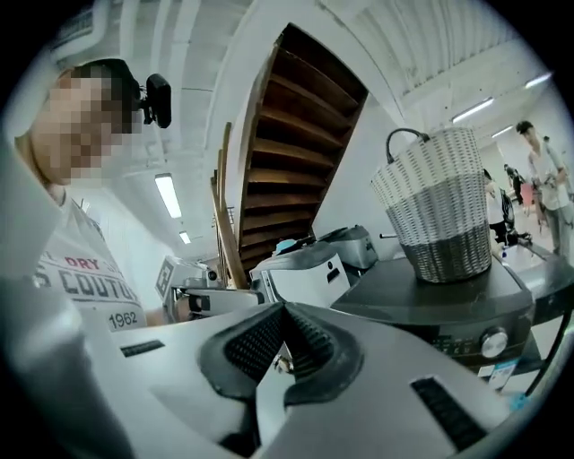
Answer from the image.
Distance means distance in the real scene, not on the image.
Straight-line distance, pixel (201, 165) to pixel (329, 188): 1.7 m.
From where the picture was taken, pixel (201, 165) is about 1.3 m away.
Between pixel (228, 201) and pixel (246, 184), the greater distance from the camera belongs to pixel (228, 201).
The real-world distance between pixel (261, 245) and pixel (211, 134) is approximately 1.5 m.
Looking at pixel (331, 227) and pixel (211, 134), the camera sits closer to pixel (211, 134).
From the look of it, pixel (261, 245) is 1.9 m from the camera.
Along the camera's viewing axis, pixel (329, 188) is 1.8 m out.
